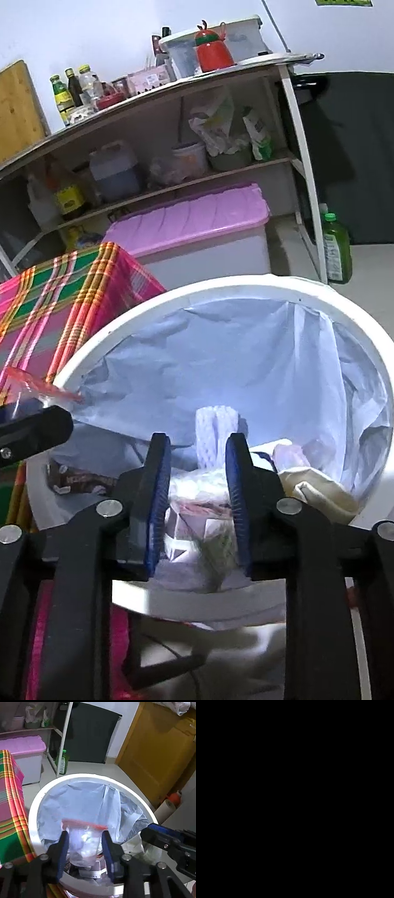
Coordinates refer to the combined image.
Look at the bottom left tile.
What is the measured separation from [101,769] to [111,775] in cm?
13.7

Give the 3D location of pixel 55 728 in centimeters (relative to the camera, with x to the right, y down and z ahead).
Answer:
(-35.5, -64.6, 89.1)

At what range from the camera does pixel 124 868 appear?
0.230ft

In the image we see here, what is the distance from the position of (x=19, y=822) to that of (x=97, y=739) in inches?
50.92

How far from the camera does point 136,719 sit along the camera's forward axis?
3.786 ft

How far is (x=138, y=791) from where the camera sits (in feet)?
4.346

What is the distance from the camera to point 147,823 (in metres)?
0.248

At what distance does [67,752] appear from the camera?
1190mm

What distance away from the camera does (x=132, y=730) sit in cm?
126.1

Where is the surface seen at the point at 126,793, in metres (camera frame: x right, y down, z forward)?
(0.068, -0.015, 0.284)

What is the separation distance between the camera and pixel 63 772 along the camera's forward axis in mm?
1062

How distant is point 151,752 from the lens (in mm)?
1124

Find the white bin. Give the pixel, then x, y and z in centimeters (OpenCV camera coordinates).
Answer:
[33, 809], at (-9.4, 1.4, 15.9)

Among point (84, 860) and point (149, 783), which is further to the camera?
point (149, 783)

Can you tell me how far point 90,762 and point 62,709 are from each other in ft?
2.354

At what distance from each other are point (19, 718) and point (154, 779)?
1385 mm

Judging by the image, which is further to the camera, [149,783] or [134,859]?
[149,783]

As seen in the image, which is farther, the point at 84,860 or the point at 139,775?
the point at 139,775
